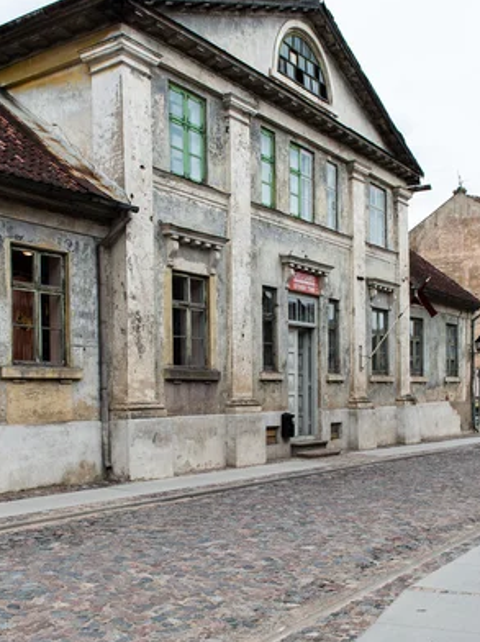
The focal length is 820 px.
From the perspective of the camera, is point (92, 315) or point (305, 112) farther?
point (305, 112)

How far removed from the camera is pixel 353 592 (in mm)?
6278

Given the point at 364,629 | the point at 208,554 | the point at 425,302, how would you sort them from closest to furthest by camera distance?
the point at 364,629, the point at 208,554, the point at 425,302

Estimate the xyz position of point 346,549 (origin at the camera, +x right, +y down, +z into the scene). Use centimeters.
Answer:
(106, 226, 802)

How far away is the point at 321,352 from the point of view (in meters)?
20.0

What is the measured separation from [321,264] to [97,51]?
25.5 ft

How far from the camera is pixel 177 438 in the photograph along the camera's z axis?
14.9 m

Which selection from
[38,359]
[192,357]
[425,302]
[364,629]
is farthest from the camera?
[425,302]

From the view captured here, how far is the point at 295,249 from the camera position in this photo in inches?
756

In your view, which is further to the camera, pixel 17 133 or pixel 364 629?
pixel 17 133

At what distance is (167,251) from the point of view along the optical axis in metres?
15.2

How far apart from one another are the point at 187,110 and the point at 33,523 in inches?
368

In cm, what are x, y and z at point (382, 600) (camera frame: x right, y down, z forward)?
(106, 207, 597)

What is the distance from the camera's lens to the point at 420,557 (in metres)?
7.64

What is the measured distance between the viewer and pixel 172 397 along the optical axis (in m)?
15.0

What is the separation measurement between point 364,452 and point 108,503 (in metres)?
10.5

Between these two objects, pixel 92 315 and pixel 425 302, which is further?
pixel 425 302

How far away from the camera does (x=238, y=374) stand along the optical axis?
16.6 meters

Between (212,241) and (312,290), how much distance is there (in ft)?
13.8

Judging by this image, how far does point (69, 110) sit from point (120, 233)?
9.06ft

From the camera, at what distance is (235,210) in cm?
1697

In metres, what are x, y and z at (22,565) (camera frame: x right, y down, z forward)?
(-1.95, 2.18, 7.17)

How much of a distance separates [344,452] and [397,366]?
459 centimetres
